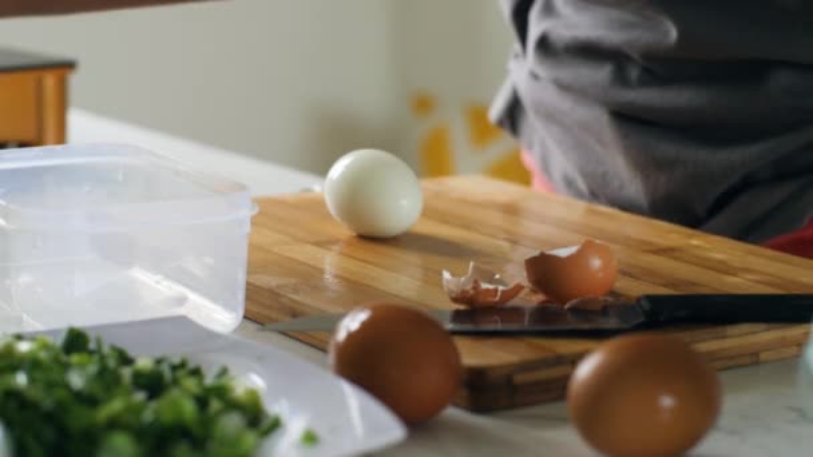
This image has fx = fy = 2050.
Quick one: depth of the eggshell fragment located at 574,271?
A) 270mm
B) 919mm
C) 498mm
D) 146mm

B

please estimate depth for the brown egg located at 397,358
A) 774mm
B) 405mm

A

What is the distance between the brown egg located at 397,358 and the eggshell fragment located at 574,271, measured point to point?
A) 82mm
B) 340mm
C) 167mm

C

